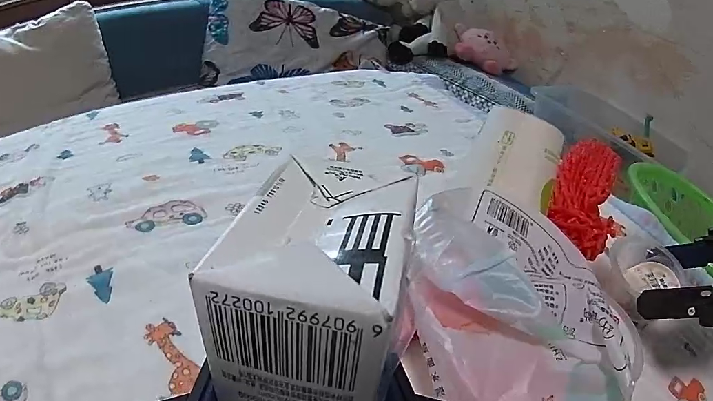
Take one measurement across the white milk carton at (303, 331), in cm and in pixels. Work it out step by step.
Actual size ~ 4.1 cm
Opposite edges: (197, 312), (389, 347)
Apparent size = sqrt((389 - 197)**2 + (347 - 312)**2) = 195 px
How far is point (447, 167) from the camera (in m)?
0.360
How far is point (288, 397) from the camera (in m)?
0.096
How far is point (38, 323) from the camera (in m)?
0.201
